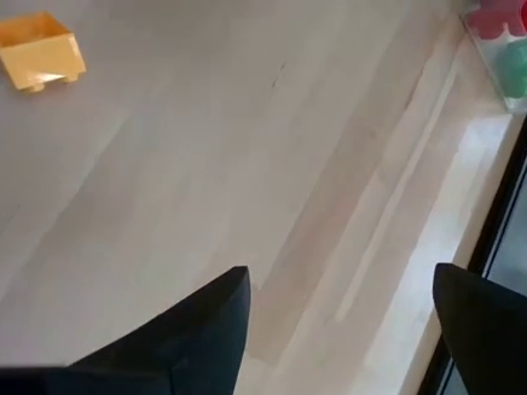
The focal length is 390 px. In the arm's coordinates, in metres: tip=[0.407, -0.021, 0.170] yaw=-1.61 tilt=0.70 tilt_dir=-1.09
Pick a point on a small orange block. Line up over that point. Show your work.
Small orange block: at (34, 44)
Spot straight below the gripper: (158, 238)
Error right in the image: about -0.066 m
Error up in the image: about 0.093 m
Image right, in the arm's axes = (cos(yaw), sin(yaw)) = (cos(-1.61), sin(-1.61)) = (-0.039, -0.999)
Image up, in the arm's axes = (-sin(yaw), cos(yaw)) = (0.999, -0.039)
Move = error right * image right + error up * image up = -0.066 * (-0.039, -0.999) + 0.093 * (0.999, -0.039) = (0.095, 0.062) m
New position = tip + move = (0.407, -0.021) + (0.095, 0.062) = (0.502, 0.041) m
Length of the move = sqrt(0.095^2 + 0.062^2) = 0.113 m
Already lined up (within 0.02 m)? 0.113 >= 0.02, so no
